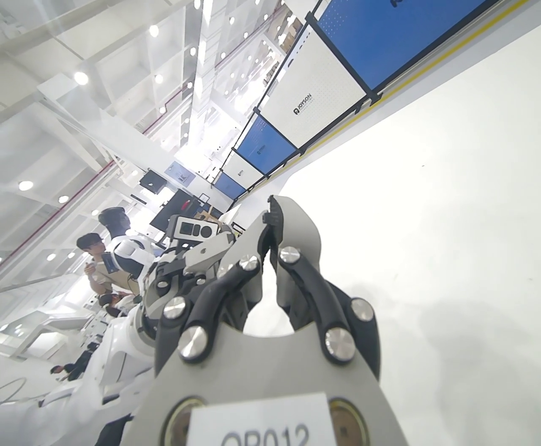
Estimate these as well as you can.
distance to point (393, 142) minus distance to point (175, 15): -189.2 inches
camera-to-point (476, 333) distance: 5.8 inches
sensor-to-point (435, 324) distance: 6.7 inches
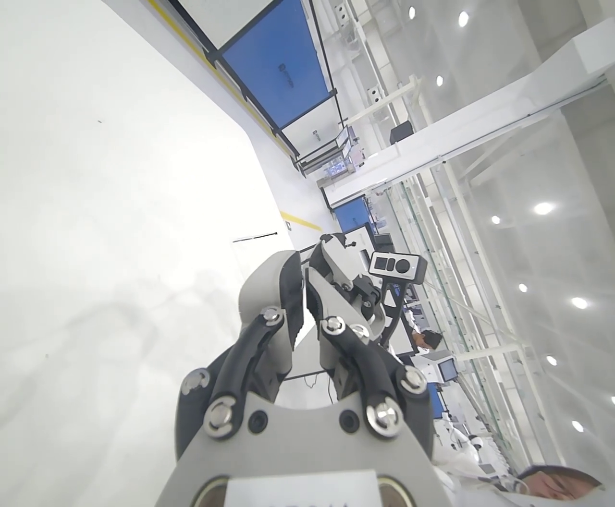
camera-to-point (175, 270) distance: 9.6 inches
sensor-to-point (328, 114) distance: 114.1 inches
